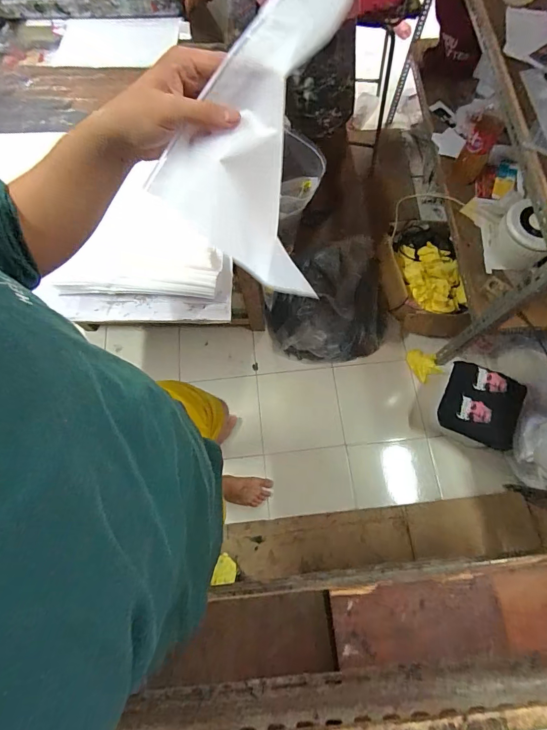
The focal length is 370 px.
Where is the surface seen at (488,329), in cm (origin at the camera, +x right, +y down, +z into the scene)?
(62.0, -10.9, 106.4)

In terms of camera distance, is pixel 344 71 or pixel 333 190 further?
pixel 333 190

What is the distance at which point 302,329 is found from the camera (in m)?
1.314

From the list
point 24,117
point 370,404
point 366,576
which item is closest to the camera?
point 366,576

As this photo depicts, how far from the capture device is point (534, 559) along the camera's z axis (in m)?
0.643

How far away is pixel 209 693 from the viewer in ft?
1.220

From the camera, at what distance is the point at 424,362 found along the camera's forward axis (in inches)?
54.65

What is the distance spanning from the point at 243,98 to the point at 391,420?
4.002ft

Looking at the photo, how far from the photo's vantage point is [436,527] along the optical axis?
4.178 feet

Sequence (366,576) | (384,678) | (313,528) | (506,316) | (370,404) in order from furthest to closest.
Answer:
(370,404) → (313,528) → (506,316) → (366,576) → (384,678)

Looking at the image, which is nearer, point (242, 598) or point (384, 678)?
point (384, 678)

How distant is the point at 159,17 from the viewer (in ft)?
3.011

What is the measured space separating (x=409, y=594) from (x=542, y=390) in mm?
1117

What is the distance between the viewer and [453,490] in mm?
1283

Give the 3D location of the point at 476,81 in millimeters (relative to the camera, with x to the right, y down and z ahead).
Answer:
(704, -982, 1205)

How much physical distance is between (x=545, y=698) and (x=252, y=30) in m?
0.609

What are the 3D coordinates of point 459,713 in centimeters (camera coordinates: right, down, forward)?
(16.0, 29.7, 34.6)

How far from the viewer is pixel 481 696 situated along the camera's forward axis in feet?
1.135

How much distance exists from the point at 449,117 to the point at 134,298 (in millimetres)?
1276

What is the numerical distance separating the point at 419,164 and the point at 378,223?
0.520m

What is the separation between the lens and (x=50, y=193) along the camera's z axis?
0.375 m

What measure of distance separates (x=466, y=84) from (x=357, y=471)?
1409mm

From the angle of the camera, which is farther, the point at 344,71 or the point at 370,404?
the point at 370,404
